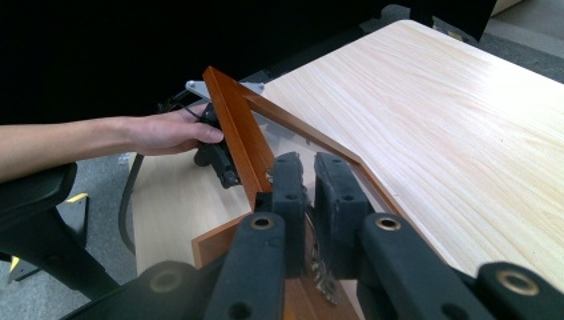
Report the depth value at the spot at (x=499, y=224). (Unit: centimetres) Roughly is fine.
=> It's roughly 29 cm from the lens.
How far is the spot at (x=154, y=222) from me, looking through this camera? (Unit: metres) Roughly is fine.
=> 0.40 m, roughly.
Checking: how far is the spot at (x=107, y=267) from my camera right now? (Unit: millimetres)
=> It's roughly 1197 mm from the lens.
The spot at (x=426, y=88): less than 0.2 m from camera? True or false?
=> false
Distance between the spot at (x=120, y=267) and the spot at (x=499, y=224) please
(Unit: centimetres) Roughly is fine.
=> I get 131 cm.
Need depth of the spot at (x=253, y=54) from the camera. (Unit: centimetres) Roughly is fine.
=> 85 cm.
